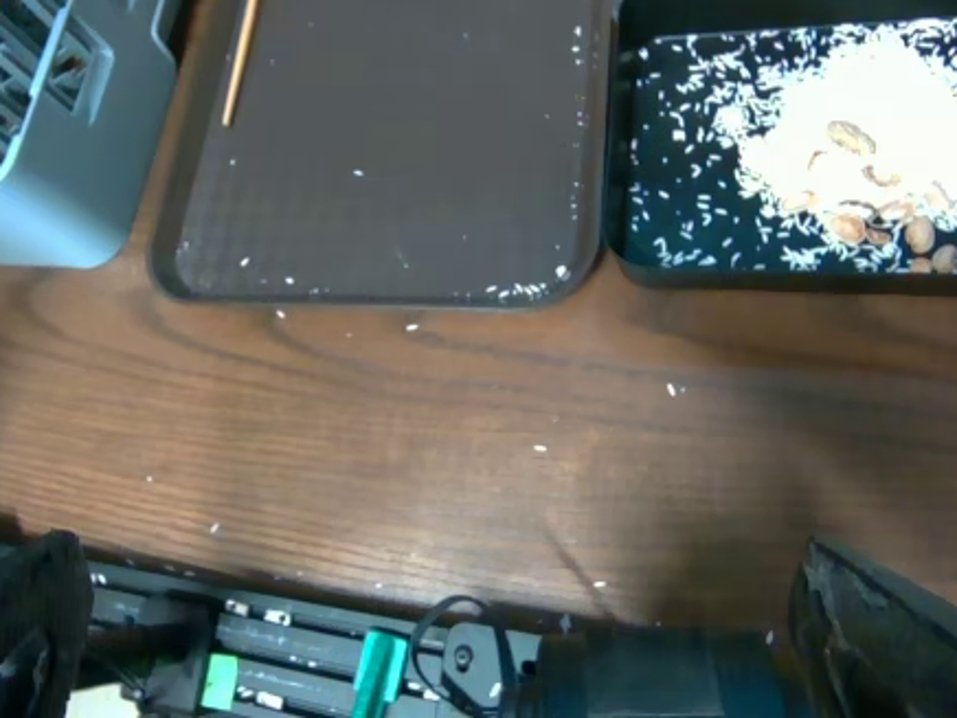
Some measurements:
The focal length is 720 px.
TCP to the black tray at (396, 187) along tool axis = 380mm
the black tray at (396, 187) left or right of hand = left
